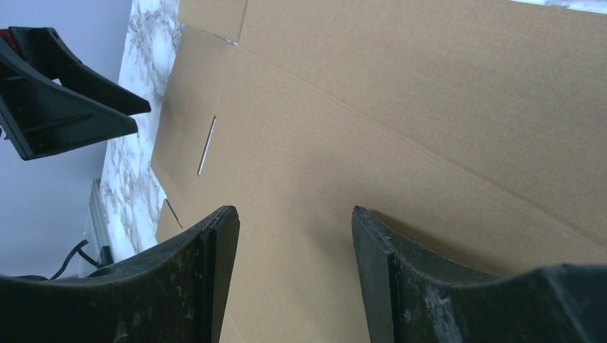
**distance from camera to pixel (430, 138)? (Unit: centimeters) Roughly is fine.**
13

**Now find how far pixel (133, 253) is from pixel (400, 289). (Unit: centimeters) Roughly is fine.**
46

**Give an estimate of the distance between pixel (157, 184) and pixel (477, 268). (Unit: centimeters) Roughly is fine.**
35

